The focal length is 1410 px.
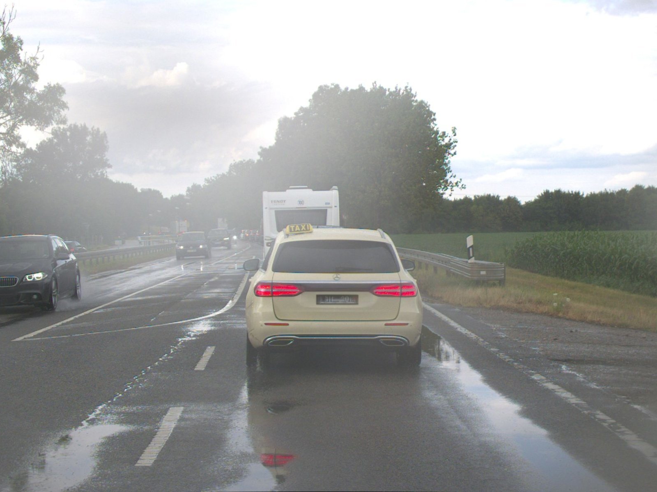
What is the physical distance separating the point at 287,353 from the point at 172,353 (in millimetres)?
2390

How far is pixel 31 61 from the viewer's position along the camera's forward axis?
54.3m

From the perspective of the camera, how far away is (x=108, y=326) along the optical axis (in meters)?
20.9

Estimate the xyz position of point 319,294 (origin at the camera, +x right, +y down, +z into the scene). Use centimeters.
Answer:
(-9, 47, 1372)

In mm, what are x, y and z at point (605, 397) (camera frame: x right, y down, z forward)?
(2362, 1284, 12039)

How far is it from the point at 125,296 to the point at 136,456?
67.5 ft

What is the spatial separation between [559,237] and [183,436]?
50411 mm

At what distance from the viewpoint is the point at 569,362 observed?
1532 cm

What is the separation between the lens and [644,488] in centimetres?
810

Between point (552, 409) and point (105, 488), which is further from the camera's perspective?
point (552, 409)

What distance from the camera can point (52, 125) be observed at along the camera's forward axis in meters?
59.3

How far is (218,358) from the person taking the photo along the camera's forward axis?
624 inches

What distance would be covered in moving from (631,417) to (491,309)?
1365 centimetres

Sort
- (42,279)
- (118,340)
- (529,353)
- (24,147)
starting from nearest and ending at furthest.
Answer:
(529,353) → (118,340) → (42,279) → (24,147)

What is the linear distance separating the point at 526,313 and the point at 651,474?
15.3 m

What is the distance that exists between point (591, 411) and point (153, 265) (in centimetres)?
6825

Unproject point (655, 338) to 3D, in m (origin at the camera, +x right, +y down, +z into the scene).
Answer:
(4.59, 1.29, 19.75)

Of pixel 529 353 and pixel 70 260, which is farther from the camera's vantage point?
pixel 70 260

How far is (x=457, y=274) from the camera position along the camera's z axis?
1304 inches

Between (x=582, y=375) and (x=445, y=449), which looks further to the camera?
(x=582, y=375)

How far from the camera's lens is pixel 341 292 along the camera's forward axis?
1387 centimetres

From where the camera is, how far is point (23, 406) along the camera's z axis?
38.1ft

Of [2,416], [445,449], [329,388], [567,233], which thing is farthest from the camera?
[567,233]
